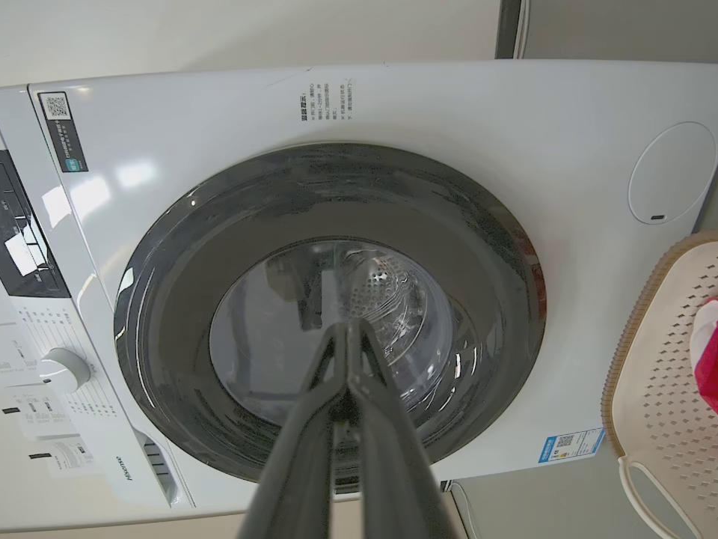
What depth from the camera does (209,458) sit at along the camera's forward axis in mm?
472

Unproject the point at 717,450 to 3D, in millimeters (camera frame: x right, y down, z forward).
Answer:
(400, 201, 406)

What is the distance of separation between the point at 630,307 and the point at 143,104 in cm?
59.4

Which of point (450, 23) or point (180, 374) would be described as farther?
point (450, 23)

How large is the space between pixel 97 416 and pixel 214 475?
0.188 metres

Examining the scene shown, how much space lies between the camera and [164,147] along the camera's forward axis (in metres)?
0.332

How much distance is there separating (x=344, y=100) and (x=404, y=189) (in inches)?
3.84

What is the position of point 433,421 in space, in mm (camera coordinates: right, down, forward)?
(103, 210, 516)

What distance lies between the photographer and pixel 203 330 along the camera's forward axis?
397 mm

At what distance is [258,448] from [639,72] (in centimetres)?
60.3

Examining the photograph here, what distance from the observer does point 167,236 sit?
0.327 m

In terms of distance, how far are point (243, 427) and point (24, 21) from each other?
656 millimetres

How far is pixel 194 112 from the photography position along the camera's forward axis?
12.68 inches

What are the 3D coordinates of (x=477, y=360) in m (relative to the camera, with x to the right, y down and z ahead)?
(0.147, 0.113, 0.465)

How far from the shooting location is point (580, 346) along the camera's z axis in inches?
19.74

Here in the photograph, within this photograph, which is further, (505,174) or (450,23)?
(450,23)

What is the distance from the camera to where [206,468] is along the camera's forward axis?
20.97 inches

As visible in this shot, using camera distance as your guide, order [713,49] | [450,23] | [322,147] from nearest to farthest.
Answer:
[322,147], [713,49], [450,23]

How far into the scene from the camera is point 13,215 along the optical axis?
34.8cm

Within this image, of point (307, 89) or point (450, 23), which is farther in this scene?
point (450, 23)

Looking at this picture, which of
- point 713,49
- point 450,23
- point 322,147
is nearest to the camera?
point 322,147

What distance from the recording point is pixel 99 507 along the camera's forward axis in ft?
2.070

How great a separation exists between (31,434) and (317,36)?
2.442 ft
